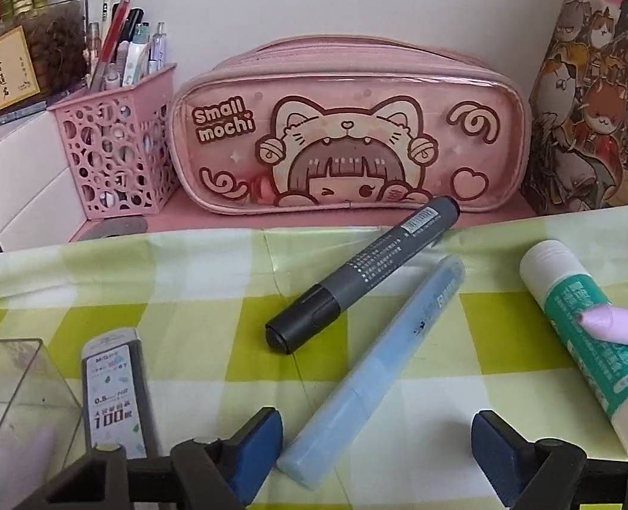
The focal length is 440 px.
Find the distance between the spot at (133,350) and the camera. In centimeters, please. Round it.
19

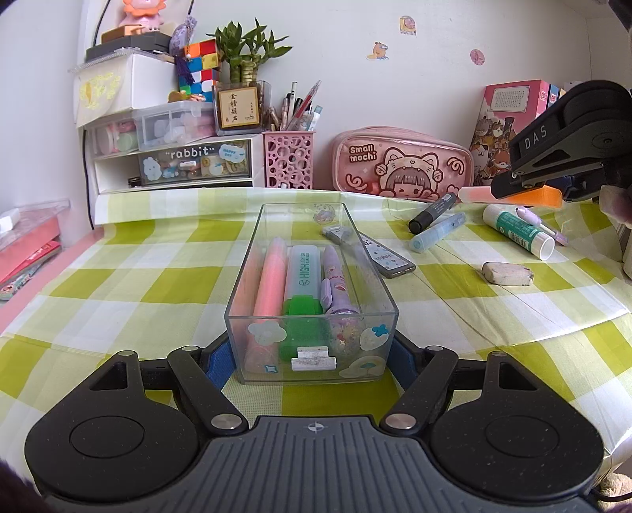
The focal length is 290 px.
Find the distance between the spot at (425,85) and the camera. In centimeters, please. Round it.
40

